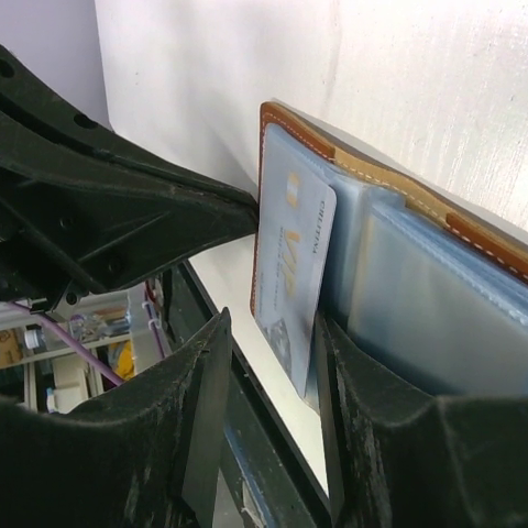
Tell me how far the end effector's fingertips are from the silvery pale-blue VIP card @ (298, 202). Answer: roughly 1.7 in
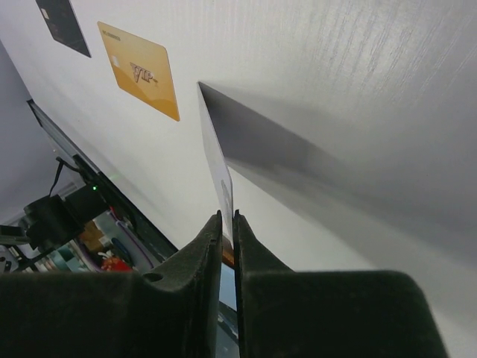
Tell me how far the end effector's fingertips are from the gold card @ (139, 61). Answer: roughly 5.4 in
